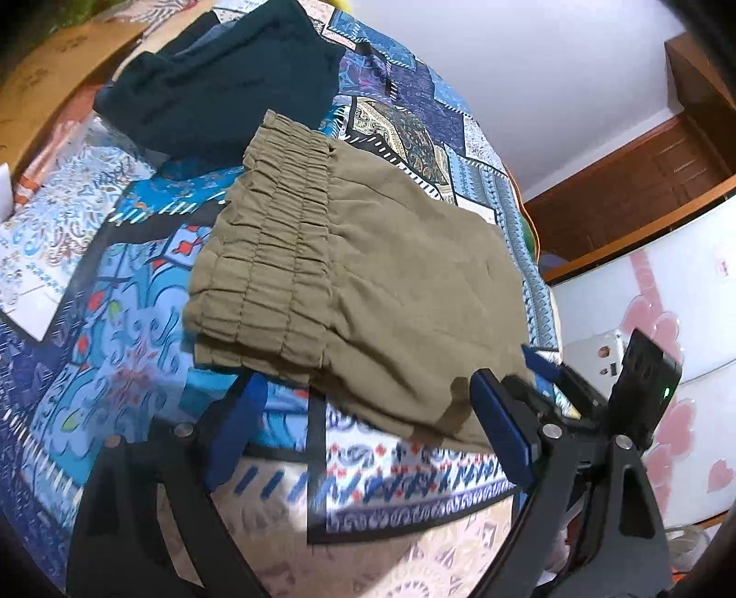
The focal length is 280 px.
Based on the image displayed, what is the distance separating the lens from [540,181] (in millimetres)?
1998

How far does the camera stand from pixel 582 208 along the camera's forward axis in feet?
5.407

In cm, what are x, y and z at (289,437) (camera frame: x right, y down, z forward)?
(-3.1, 5.4, 9.6)

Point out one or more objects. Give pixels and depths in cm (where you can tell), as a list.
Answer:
- white cabinet (667, 285)
- dark teal garment (221, 78): 21.2 cm

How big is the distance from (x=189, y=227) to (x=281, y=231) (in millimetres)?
78

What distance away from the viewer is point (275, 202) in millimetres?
119

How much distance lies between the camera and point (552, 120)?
136.0 cm

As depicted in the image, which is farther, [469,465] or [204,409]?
[469,465]

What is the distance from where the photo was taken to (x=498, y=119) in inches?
56.85

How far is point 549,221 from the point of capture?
6.240 ft

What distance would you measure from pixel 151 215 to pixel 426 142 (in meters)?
0.384

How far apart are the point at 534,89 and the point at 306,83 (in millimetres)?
1706

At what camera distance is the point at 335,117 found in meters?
0.286

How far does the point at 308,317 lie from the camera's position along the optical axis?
102mm

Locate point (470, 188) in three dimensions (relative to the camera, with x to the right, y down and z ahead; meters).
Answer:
(0.191, -0.205, 0.489)

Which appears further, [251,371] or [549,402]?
[549,402]

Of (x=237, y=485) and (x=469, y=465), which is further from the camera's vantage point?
(x=469, y=465)

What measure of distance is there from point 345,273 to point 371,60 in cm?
59.5
